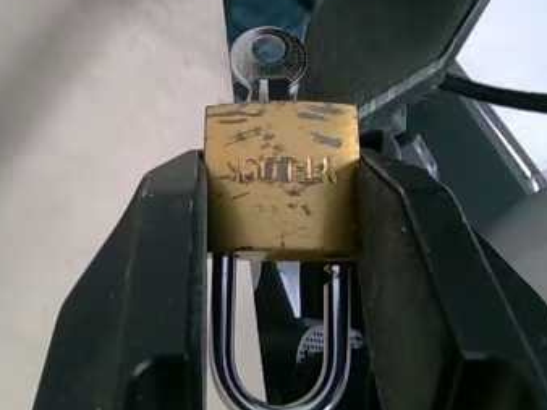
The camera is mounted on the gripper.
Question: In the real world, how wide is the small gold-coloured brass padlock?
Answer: Around 2.2 centimetres

